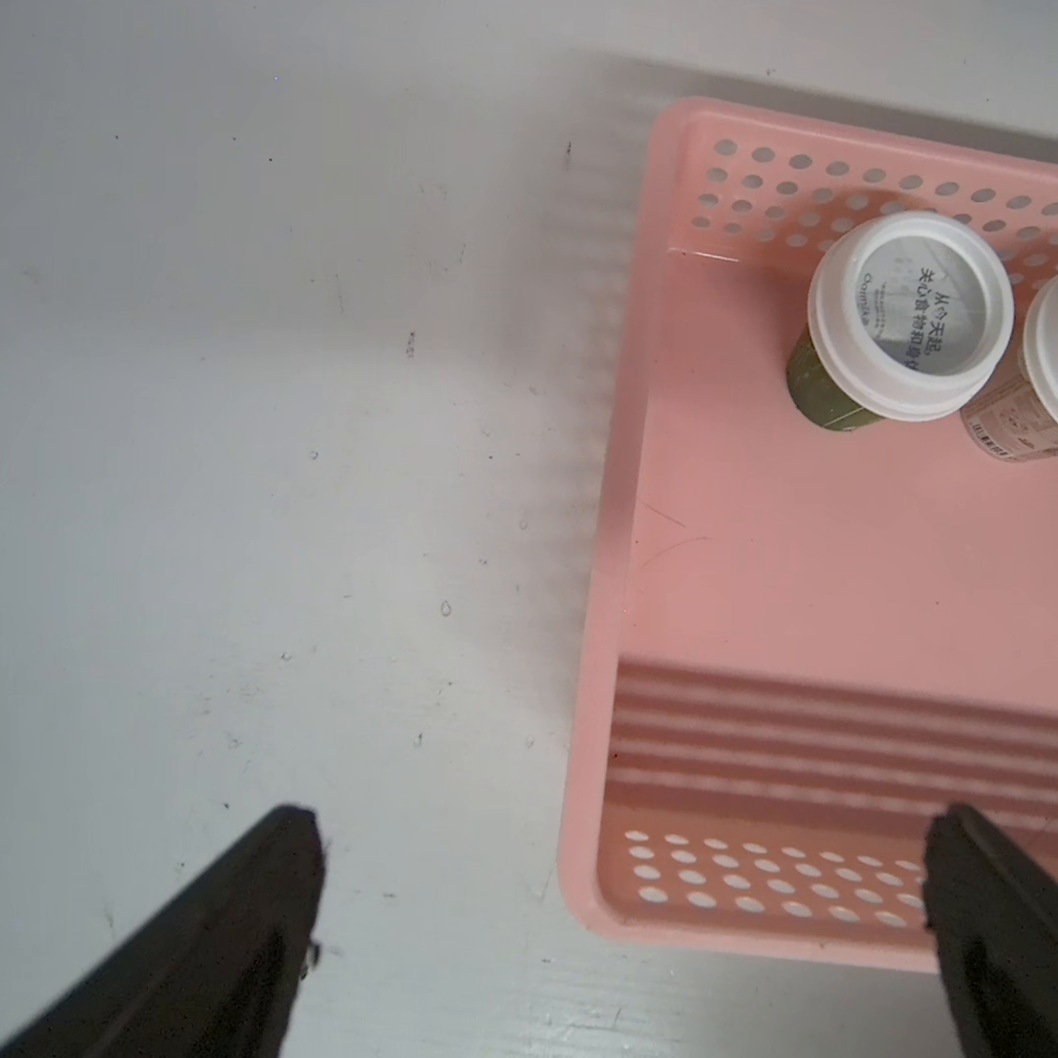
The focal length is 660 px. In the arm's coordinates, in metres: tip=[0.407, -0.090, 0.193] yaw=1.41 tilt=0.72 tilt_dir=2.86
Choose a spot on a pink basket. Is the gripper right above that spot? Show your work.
Pink basket: pixel (918, 594)
Where the gripper would land: (587, 728)
Offset right in the picture ≈ 0.149 m
Offset up in the picture ≈ 0.040 m
Picture right, in the arm's axes = (cos(yaw), sin(yaw)) = (cos(1.41), sin(1.41)) = (0.160, 0.987)
Picture up, in the arm's axes = (-sin(yaw), cos(yaw)) = (-0.987, 0.160)
Move = offset right · picture right + offset up · picture up = 0.149 · (0.160, 0.987) + 0.040 · (-0.987, 0.160) = (-0.016, 0.153) m
New position = tip + move = (0.407, -0.090) + (-0.016, 0.153) = (0.391, 0.063) m
Distance to move = √((-0.016)² + 0.153²) = 0.154 m
Lined up (within 0.02 m)? 0.154 ≥ 0.02, so no
